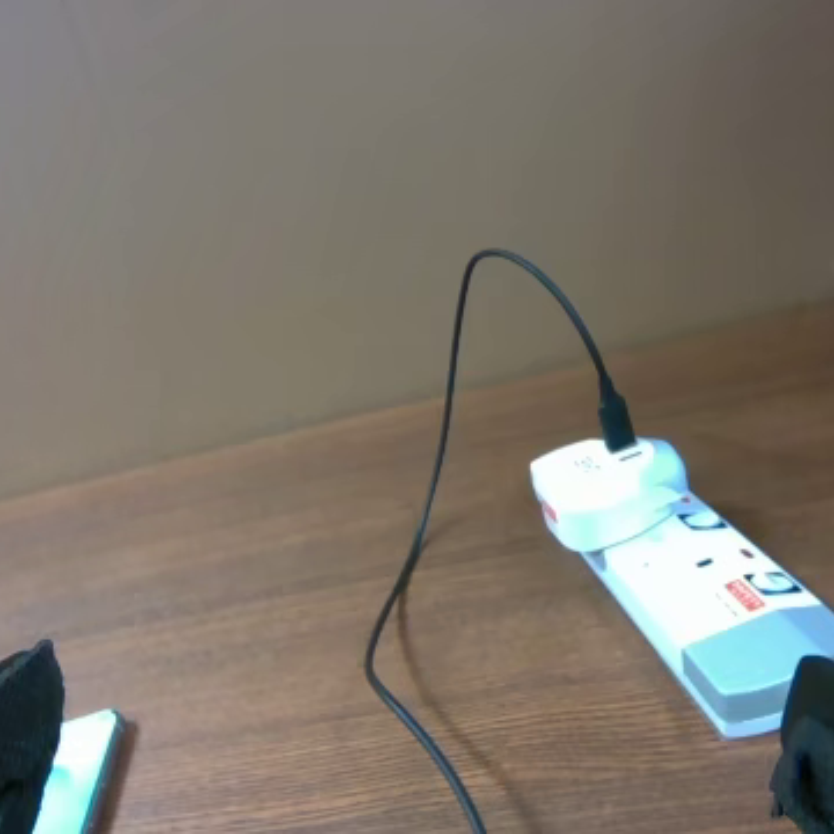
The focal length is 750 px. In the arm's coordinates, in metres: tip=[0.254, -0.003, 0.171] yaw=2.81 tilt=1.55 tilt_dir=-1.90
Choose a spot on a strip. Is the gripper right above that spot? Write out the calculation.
Strip: pixel (723, 605)
Going straight down, the gripper lands: below the image
Offset right in the image ~ 0.086 m
Offset up in the image ~ 0.174 m
Image right, in the arm's axes = (cos(yaw), sin(yaw)) = (cos(2.81), sin(2.81)) = (-0.946, 0.326)
Image up, in the arm's axes = (-sin(yaw), cos(yaw)) = (-0.326, -0.946)
Move = offset right * image right + offset up * image up = 0.086 * (-0.946, 0.326) + 0.174 * (-0.326, -0.946) = (-0.138, -0.137) m
Goal = tip + move = (0.254, -0.003) + (-0.138, -0.137) = (0.116, -0.140) m
Distance to move = sqrt((-0.138)**2 + (-0.137)**2) = 0.194 m
Lined up (within 0.02 m)? 0.194 >= 0.02, so no
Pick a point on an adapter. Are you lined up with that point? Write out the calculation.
Adapter: pixel (610, 492)
Going straight down, the gripper lands: below the image
Offset right in the image ~ 0.055 m
Offset up in the image ~ 0.233 m
Image right, in the arm's axes = (cos(yaw), sin(yaw)) = (cos(2.81), sin(2.81)) = (-0.946, 0.326)
Image up, in the arm's axes = (-sin(yaw), cos(yaw)) = (-0.326, -0.946)
Move = offset right * image right + offset up * image up = 0.055 * (-0.946, 0.326) + 0.233 * (-0.326, -0.946) = (-0.128, -0.202) m
Goal = tip + move = (0.254, -0.003) + (-0.128, -0.202) = (0.126, -0.205) m
Distance to move = sqrt((-0.128)**2 + (-0.202)**2) = 0.239 m
Lined up (within 0.02 m)? 0.239 >= 0.02, so no
